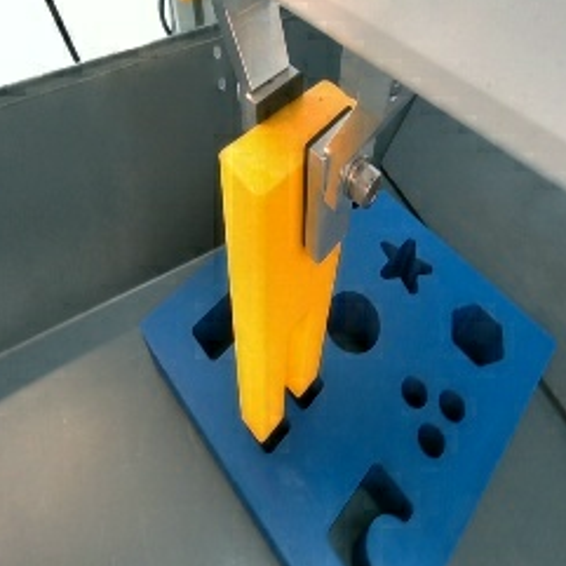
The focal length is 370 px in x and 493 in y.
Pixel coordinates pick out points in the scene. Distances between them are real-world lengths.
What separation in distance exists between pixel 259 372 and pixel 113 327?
0.206m

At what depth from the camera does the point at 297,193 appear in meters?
0.127

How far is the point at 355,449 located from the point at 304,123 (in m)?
0.173

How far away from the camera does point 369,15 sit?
74mm

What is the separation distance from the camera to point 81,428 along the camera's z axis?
28.9cm

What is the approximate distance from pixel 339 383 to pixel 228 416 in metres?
0.079

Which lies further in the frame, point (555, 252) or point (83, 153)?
point (555, 252)

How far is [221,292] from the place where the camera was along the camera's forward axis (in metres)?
0.292

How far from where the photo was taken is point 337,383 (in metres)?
0.261

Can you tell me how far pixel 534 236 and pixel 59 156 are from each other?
1.317 ft

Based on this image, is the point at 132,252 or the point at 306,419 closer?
the point at 306,419

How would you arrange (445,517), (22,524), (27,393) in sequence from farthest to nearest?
(27,393) > (22,524) > (445,517)

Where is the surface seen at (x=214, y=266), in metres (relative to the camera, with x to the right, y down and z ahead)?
(-0.056, -0.010, 0.302)

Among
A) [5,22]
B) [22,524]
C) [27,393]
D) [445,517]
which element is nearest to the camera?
[445,517]

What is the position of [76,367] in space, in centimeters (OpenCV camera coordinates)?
(-17.8, 5.5, 31.2)

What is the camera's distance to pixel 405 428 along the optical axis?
247 millimetres

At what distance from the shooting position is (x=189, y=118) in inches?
12.28

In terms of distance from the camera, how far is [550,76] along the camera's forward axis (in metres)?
0.058

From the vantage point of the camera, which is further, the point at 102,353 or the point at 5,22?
the point at 5,22

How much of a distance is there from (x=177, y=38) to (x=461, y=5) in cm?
27.1

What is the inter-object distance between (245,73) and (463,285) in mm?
251

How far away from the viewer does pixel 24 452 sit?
280 mm

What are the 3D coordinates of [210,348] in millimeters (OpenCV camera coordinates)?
(-61, 42, 308)
